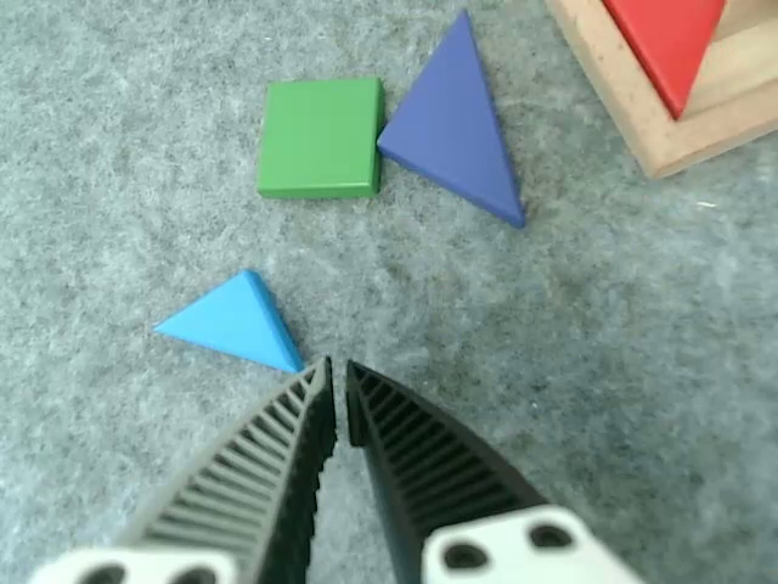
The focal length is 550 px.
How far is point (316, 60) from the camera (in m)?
0.176
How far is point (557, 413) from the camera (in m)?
0.137
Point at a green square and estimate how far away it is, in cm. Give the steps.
Position in the image: (319, 136)
Edge pixels: (320, 80), (320, 198)
Span in the image = 198 - 80 = 118 px
True span ~ 3.6 cm
Distance from the camera = focal length * true span / span in the image = 550 * 3.6 / 118 = 16.8 cm
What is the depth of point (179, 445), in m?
0.154
